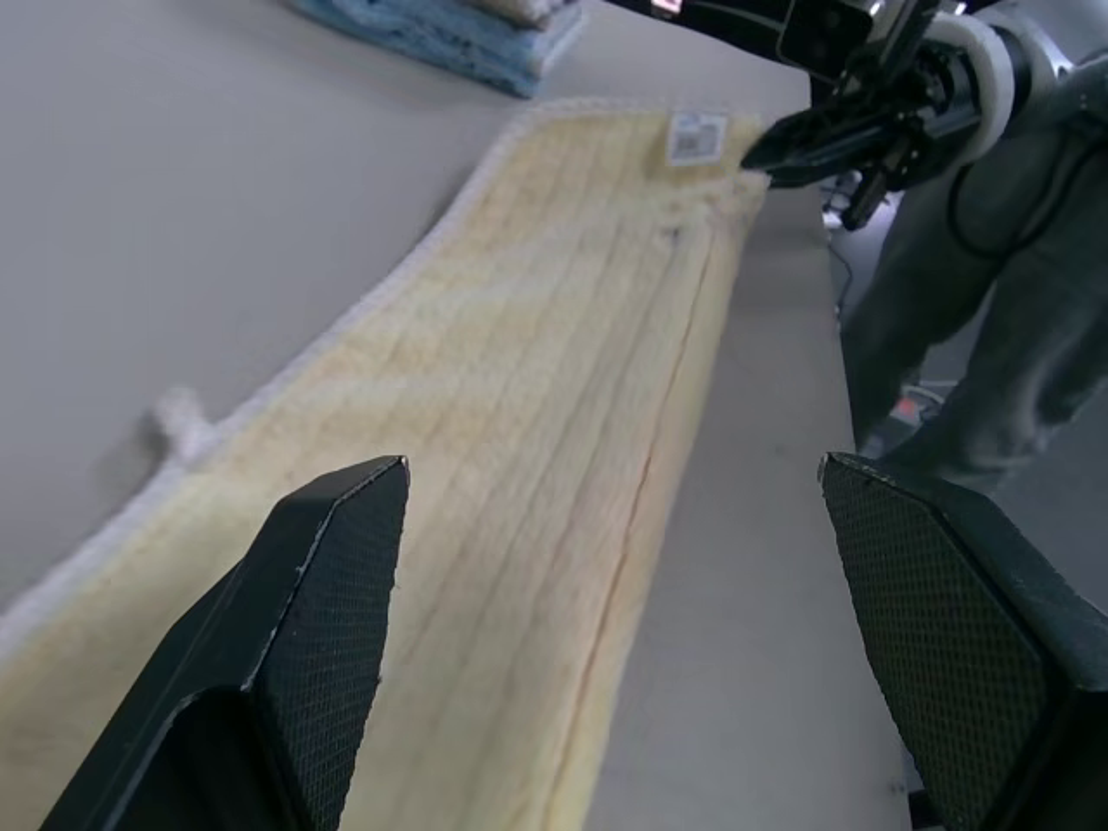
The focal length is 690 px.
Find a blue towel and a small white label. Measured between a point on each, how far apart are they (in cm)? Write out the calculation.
Blue towel: pixel (452, 35), depth ≈ 37.7 cm
Small white label: pixel (698, 134), depth ≈ 37.6 cm
Difference in the image plane ≈ 14.7 cm
Depth difference = 37.7 − 37.6 = 0.1 cm
Straight-line distance = √(difference in the image plane² + depth difference²) = √(14.7² + 0.1²) = 14.7 cm
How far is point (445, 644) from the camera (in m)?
0.149
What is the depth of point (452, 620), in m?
0.153
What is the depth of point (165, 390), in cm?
18.7
